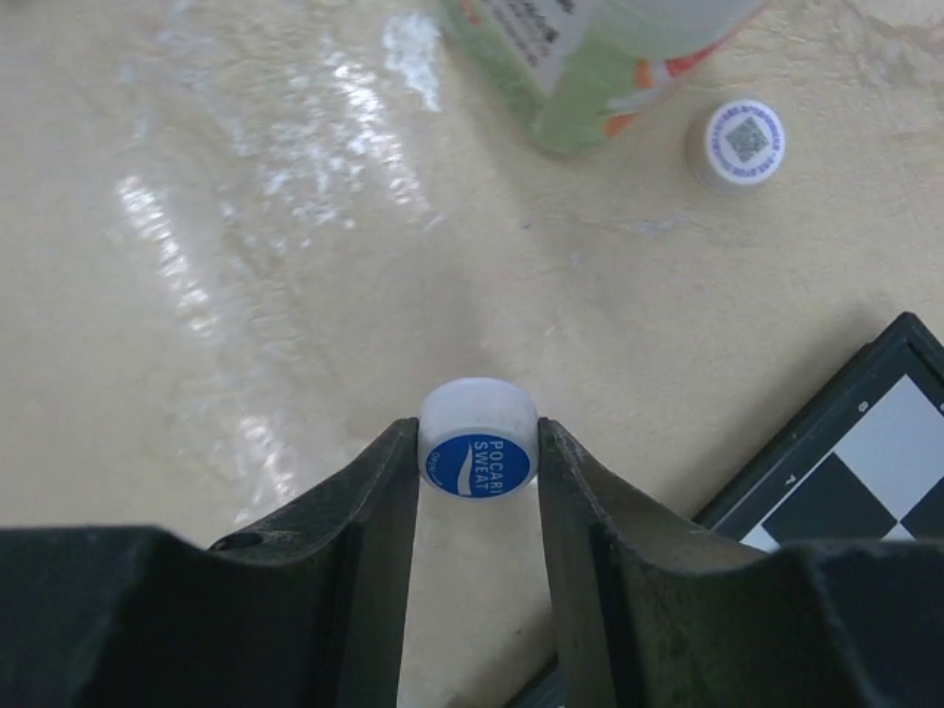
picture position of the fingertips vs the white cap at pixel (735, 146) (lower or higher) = lower
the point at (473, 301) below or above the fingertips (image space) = above
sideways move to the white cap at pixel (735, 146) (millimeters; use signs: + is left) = -86
